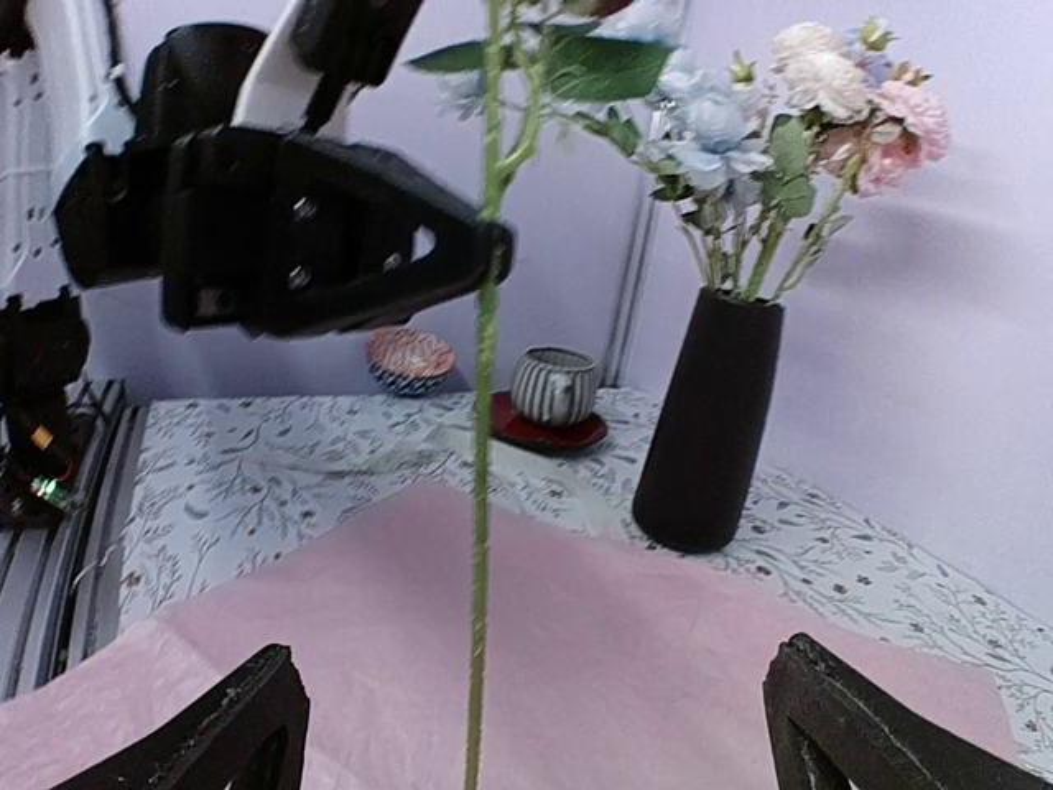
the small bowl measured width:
11 cm
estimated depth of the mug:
60 cm
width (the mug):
9 cm
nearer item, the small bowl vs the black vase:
The black vase
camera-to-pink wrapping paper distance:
32 cm
